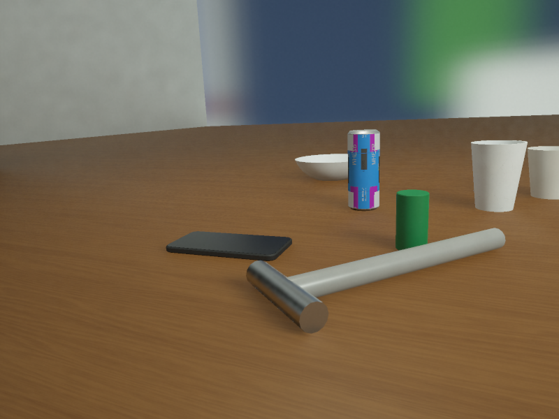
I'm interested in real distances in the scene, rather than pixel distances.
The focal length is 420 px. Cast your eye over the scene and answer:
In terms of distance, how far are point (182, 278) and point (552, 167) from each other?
0.64m

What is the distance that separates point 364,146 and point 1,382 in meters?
0.56

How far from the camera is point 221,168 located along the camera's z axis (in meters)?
1.35

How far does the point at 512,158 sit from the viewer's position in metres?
0.64

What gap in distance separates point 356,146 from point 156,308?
0.43 metres

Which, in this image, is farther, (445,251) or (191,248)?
(191,248)

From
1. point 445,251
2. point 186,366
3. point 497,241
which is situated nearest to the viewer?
point 186,366

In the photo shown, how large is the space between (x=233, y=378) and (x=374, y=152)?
19.48 inches

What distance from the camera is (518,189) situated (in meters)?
0.82

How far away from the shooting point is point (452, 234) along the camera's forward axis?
1.850ft

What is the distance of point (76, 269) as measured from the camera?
0.50 metres

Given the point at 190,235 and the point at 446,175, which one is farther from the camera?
the point at 446,175

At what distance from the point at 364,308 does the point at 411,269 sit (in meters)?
0.09

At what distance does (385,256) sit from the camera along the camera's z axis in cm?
42.1

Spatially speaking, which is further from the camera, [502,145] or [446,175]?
[446,175]

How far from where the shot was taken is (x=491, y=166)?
648 mm

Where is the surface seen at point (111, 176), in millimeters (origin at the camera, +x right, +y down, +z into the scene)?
(-520, -103, 1296)

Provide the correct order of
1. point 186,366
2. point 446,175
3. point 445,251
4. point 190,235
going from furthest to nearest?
point 446,175, point 190,235, point 445,251, point 186,366

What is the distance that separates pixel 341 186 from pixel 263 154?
0.83 metres

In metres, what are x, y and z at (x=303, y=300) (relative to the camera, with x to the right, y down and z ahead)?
(0.019, 0.072, 0.331)

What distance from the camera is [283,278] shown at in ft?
1.23

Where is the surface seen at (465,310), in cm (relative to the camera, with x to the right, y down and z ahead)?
(15.8, 8.6, 35.6)

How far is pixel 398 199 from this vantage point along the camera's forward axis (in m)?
0.50
